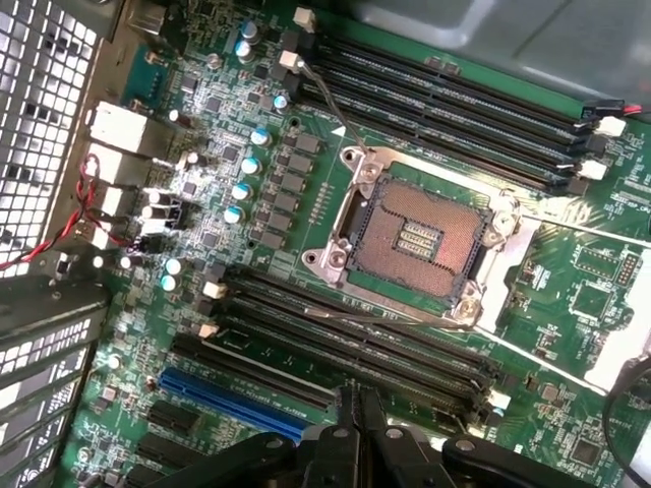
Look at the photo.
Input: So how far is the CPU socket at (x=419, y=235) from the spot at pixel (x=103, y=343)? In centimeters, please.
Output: 18
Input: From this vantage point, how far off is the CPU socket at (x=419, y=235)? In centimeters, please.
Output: 20
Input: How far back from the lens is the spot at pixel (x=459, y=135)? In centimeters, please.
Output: 19
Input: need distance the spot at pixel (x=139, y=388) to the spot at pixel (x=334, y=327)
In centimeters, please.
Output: 12
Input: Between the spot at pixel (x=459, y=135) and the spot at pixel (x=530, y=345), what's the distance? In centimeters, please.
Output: 11
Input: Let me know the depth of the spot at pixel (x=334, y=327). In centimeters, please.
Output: 21
